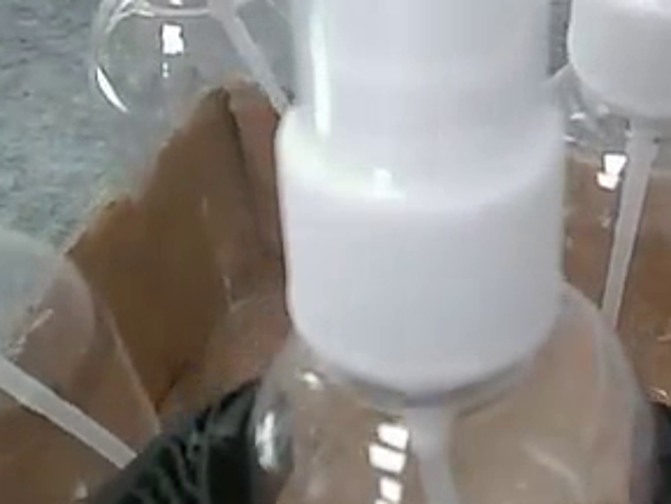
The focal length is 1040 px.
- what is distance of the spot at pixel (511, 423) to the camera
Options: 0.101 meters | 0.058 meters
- 0.101 meters
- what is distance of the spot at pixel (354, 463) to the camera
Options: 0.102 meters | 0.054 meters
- 0.102 meters
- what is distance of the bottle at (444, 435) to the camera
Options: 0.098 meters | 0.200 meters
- 0.098 meters
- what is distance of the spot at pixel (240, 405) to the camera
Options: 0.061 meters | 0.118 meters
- 0.118 meters
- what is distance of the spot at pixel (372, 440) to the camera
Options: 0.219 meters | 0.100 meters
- 0.100 meters
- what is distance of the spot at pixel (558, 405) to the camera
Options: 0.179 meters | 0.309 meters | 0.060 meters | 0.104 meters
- 0.104 meters
